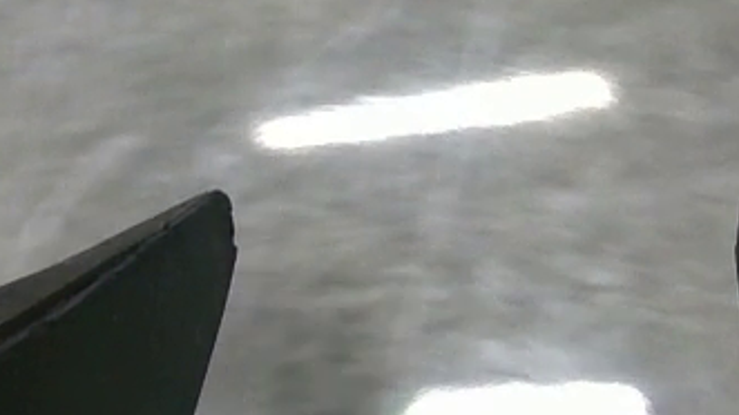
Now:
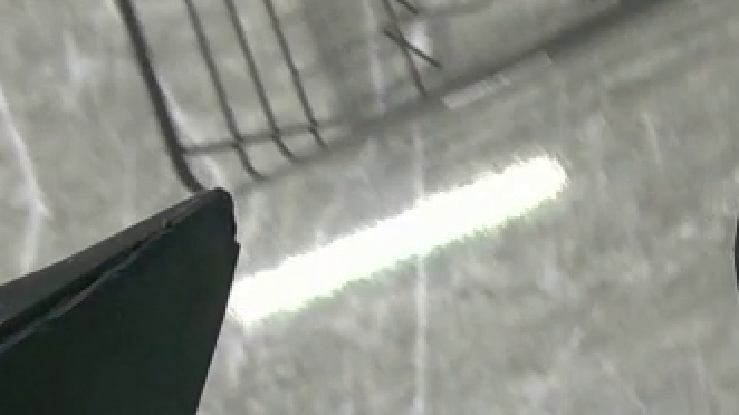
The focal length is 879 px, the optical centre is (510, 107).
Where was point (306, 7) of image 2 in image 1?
out of view
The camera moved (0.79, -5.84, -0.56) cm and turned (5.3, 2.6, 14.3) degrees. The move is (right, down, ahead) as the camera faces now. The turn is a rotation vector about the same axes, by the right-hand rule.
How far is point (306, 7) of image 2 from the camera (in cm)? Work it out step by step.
Match in image 1: out of view, so can't triangulate
Estimated depth ≈ 48.3 cm
